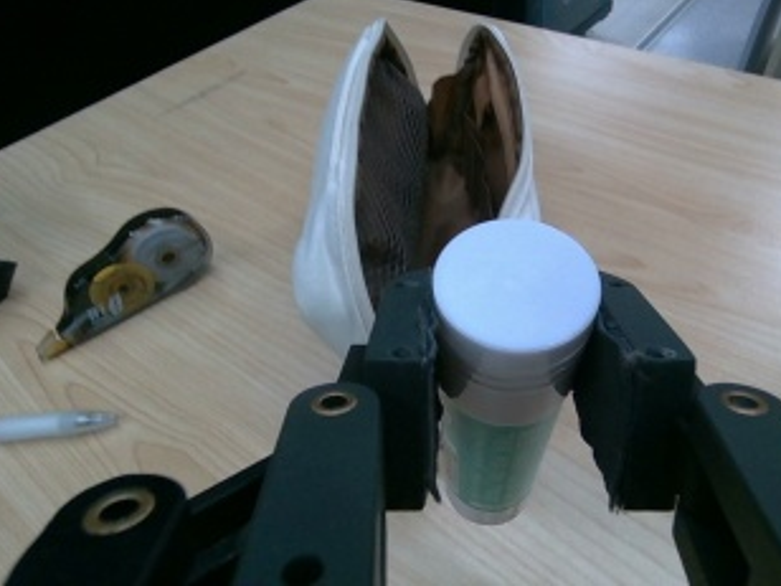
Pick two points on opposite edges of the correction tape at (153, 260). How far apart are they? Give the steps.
True size ≈ 3.8 cm
Edge pixels: (98, 251), (133, 313)
Size in the image = √((133 - 98)² + (313 - 251)²) = 71 px
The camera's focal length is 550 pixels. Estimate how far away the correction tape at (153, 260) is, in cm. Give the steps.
Depth = focal length × true size / size in the image = 550 × 3.8 / 71 = 29.4 cm
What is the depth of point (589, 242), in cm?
32.0
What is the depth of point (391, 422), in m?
0.07
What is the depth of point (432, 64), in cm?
48.5
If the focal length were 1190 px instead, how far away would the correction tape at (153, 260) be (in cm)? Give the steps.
Depth = focal length × true size / size in the image = 1190 × 3.8 / 71 = 63.7 cm
